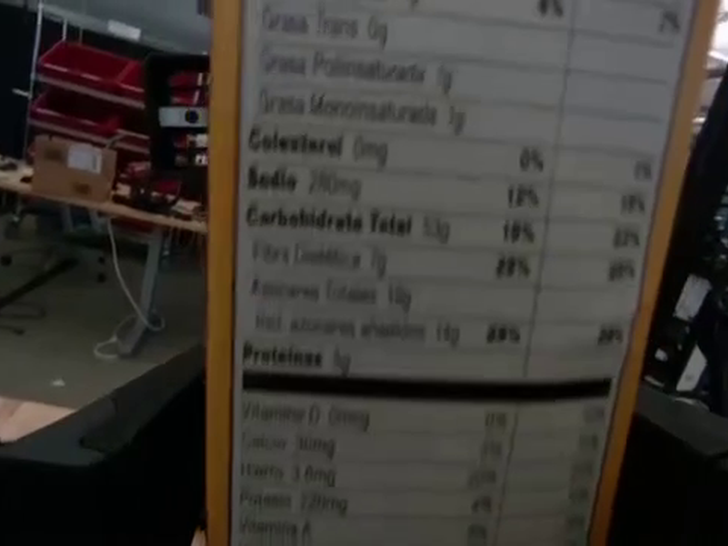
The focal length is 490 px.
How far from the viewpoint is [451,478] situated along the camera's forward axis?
0.221 feet

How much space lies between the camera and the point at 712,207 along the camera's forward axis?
520mm

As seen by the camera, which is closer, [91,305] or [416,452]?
[416,452]

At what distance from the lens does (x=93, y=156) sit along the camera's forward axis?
2.20m

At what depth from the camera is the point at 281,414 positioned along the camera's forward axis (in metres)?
0.06

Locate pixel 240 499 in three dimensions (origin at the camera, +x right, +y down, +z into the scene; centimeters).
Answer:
(-1.7, 3.1, 6.6)

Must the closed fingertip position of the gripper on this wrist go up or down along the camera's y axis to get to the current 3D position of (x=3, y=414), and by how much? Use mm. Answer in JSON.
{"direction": "down", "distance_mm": 151}

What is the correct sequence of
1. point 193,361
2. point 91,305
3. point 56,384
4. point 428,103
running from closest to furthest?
point 428,103, point 193,361, point 56,384, point 91,305

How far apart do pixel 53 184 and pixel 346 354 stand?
2567 mm

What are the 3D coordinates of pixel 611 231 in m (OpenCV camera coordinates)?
(0.031, -0.005, 0.062)

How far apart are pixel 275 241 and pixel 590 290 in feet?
0.13

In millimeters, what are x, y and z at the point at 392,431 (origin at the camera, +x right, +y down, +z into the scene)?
(4, 21, 65)

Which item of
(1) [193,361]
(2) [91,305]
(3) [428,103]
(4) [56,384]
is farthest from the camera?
(2) [91,305]

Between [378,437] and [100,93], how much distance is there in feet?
12.93

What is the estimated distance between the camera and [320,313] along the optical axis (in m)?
0.06

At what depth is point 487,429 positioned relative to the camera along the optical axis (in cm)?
6.6

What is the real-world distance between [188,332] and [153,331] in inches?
8.03

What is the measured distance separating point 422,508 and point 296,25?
2.51 inches

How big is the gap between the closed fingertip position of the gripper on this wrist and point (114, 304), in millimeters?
3349

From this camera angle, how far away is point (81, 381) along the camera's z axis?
2.19 m

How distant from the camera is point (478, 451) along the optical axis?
0.07 meters

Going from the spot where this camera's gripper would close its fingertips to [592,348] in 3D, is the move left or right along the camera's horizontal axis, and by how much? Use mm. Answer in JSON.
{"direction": "right", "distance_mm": 25}

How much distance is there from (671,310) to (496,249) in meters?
0.58

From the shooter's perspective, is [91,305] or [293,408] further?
[91,305]

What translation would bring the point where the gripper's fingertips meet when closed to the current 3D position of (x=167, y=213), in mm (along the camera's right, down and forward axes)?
(-983, -319, 2285)

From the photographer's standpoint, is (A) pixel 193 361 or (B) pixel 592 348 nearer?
(B) pixel 592 348

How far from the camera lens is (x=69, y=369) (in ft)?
7.39
